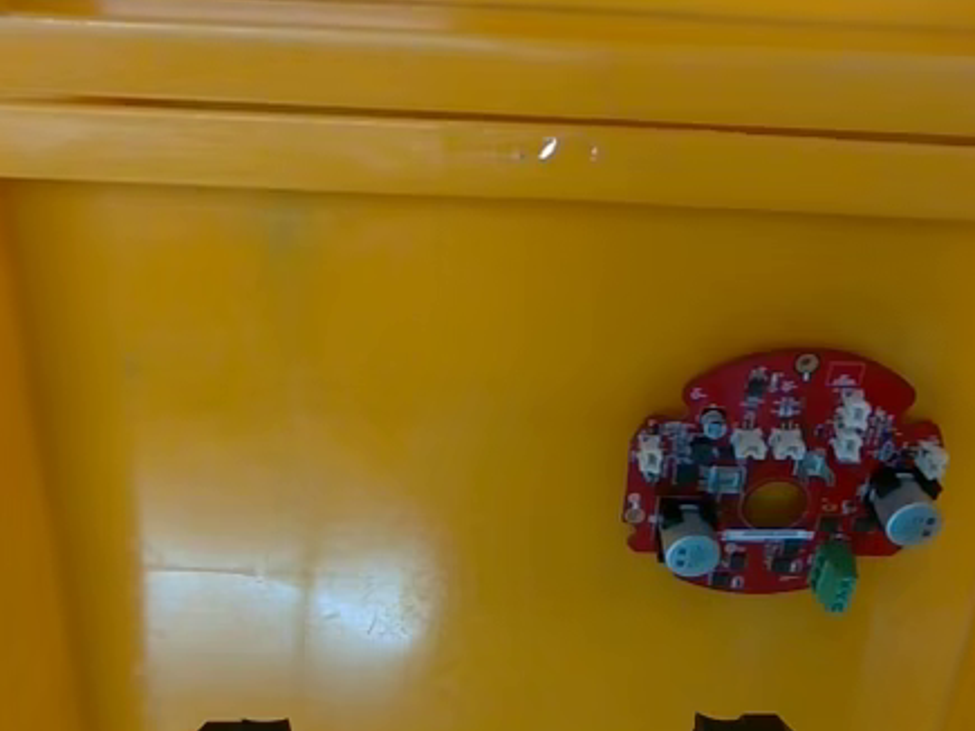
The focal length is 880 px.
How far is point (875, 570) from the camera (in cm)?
28.3
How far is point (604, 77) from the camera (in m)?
0.17
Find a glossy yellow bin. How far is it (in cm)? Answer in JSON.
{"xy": [353, 131], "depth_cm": 17.3}
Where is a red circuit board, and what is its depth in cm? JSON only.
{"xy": [821, 424], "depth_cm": 24.9}
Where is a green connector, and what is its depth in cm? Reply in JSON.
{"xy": [834, 568], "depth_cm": 26.7}
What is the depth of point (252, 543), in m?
0.28
